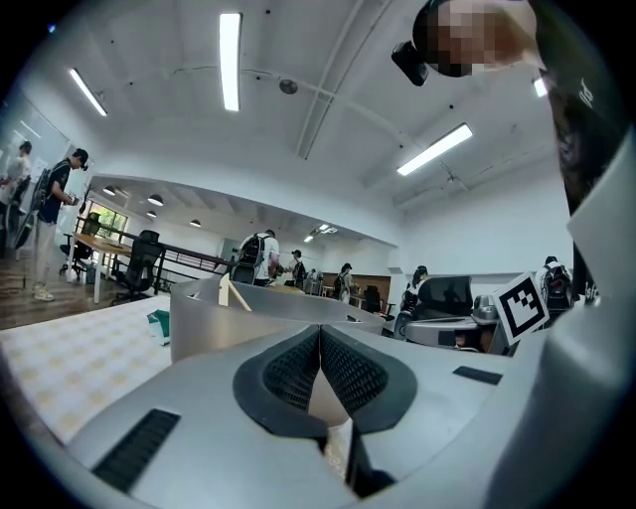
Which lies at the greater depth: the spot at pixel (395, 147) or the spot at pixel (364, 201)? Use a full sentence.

For the spot at pixel (395, 147) versus the spot at pixel (364, 201), the deeper object is the spot at pixel (364, 201).

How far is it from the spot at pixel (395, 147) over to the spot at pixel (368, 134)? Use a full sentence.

The Euclidean distance from the spot at pixel (395, 147) to the spot at pixel (368, 134) measures 0.61 meters.

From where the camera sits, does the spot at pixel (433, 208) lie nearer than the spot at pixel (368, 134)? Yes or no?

no

